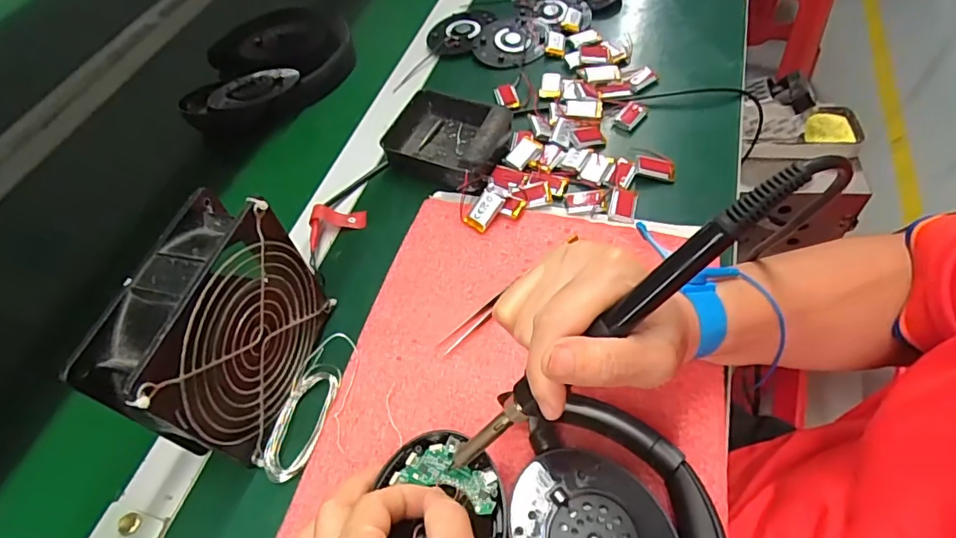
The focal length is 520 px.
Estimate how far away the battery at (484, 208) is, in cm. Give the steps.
Edge pixels: (499, 192), (471, 227)
True size across the line of sight ≈ 3.5 cm
Size in the image = √((499 - 471)² + (227 - 192)²) = 45 px
Distance = focal length × true size / size in the image = 520 × 3.5 / 45 = 40.4 cm
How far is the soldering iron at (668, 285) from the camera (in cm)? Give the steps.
Edge pixels: (456, 452), (850, 170)
True size across the line of sight ≈ 21.1 cm
Size in the image = √((850 - 456)² + (452 - 170)²) = 485 px
Distance = focal length × true size / size in the image = 520 × 21.1 / 485 = 22.6 cm
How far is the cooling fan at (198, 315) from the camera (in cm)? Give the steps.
Edge pixels: (266, 201), (143, 426)
True size across the line of sight ≈ 14.9 cm
Size in the image = √((266 - 143)² + (426 - 201)²) = 256 px
Distance = focal length × true size / size in the image = 520 × 14.9 / 256 = 30.3 cm
